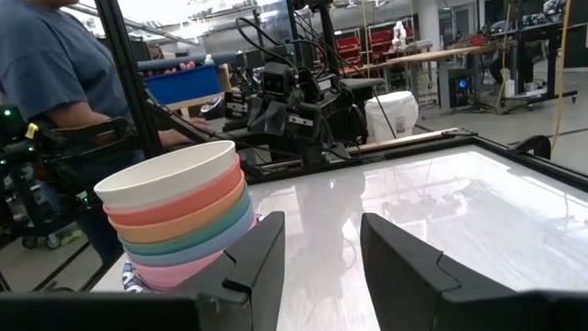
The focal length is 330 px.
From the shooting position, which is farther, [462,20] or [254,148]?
[462,20]

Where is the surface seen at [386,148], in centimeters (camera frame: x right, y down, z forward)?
(21.7, -4.1, 78.0)

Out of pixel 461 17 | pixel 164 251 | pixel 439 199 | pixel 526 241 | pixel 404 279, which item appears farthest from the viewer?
pixel 461 17

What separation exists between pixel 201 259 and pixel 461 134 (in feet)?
2.196

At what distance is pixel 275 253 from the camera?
0.269 feet

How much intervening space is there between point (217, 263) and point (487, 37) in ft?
15.016

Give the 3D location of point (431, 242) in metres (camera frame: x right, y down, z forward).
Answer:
(0.168, 0.094, 0.402)

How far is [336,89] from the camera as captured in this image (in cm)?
93.2

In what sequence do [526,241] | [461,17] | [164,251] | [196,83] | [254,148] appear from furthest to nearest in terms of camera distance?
[461,17]
[196,83]
[254,148]
[526,241]
[164,251]

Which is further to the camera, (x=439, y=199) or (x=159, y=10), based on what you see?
(x=159, y=10)

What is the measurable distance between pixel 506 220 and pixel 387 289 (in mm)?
412

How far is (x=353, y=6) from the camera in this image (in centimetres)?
422.1

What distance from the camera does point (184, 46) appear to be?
11.559 ft

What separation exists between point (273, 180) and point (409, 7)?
443.6 cm

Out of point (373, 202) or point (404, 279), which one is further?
point (373, 202)

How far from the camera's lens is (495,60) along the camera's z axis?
12.471ft

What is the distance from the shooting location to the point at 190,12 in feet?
11.530

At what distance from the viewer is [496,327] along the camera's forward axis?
46mm

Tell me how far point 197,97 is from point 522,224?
1.691m

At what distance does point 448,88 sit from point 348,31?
1.418m

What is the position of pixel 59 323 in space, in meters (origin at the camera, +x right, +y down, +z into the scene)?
(-0.025, 0.017, 0.034)

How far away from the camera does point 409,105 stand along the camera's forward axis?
8.992ft

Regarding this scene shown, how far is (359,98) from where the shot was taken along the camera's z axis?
112.9 centimetres
